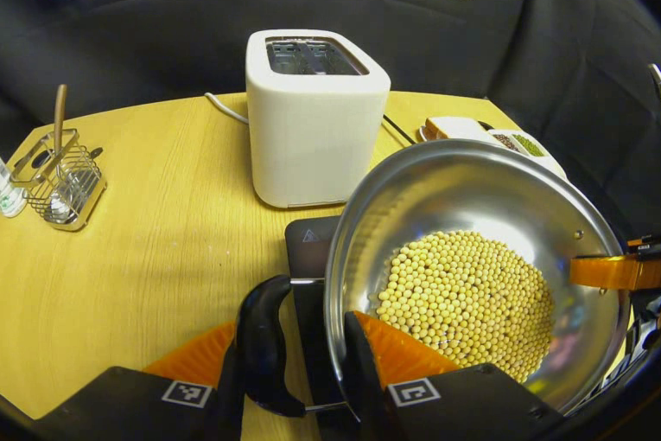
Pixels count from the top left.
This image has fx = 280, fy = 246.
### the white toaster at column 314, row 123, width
11.7 cm.

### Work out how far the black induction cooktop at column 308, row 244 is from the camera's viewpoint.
21.6 cm.

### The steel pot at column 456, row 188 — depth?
20.5 cm.

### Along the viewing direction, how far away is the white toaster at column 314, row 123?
21.6 cm.

